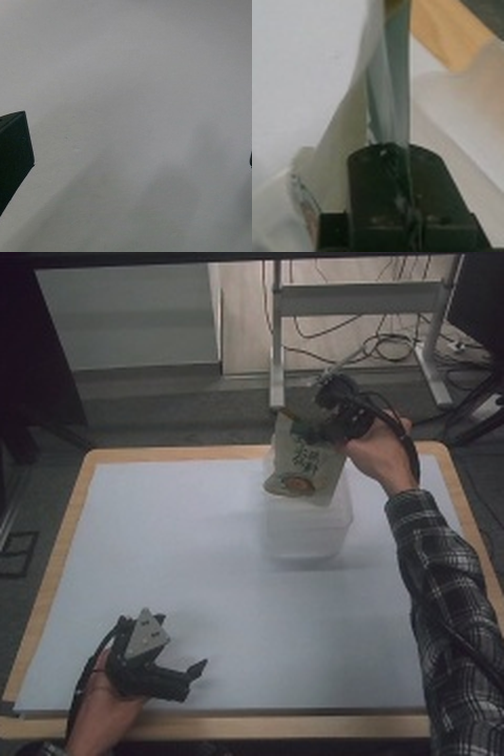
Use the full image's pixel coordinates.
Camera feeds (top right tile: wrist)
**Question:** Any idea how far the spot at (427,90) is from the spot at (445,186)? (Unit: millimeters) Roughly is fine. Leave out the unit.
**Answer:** 248

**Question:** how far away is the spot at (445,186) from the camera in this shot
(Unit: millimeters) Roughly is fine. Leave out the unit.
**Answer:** 94

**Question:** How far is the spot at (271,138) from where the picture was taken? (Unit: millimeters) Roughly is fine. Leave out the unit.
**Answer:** 314

